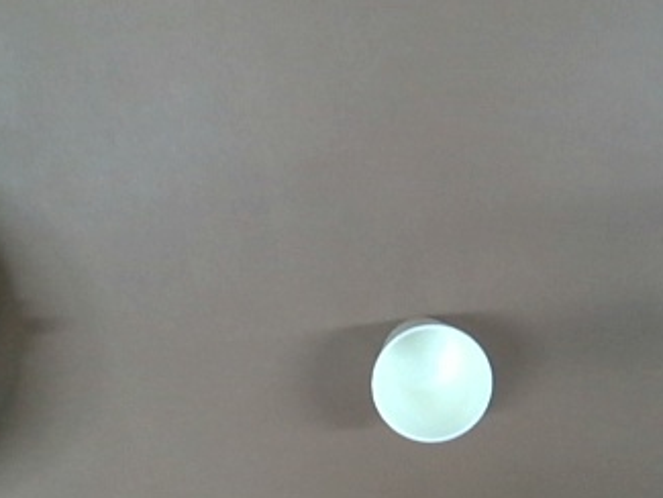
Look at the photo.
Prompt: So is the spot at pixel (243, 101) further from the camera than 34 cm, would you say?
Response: Yes

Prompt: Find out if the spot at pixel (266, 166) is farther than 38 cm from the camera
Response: Yes

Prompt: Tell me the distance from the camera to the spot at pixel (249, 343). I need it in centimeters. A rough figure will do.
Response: ~59 cm

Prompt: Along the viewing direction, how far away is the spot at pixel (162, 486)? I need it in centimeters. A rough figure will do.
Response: ~60 cm

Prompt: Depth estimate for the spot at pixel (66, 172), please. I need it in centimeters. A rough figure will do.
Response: ~58 cm

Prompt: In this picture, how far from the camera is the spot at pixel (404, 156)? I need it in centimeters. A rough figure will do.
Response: ~57 cm

